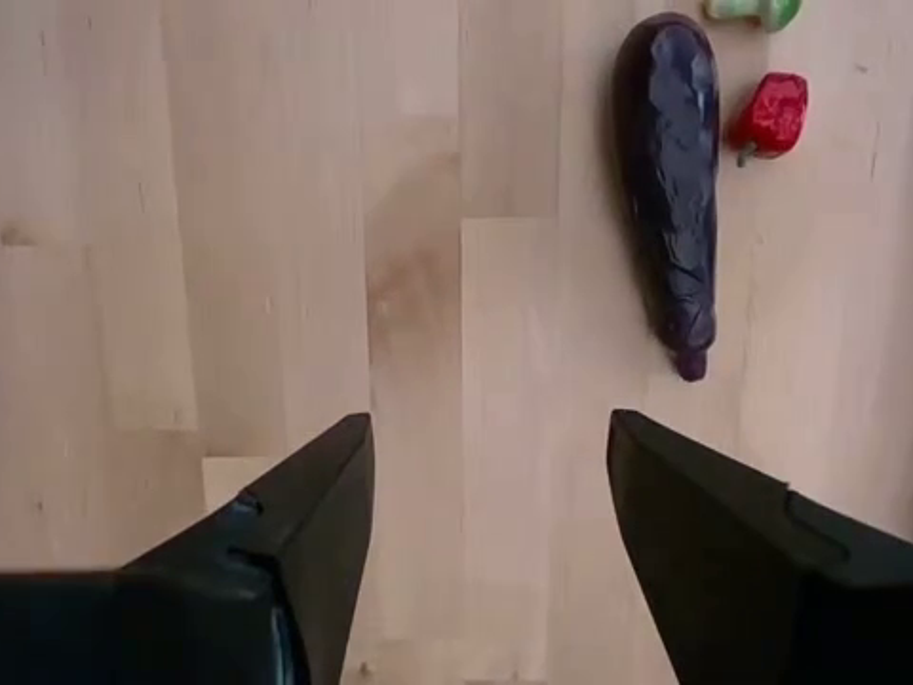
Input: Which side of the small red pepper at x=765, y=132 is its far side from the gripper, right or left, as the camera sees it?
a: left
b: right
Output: b
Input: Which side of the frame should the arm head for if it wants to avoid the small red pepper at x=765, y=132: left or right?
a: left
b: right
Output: a
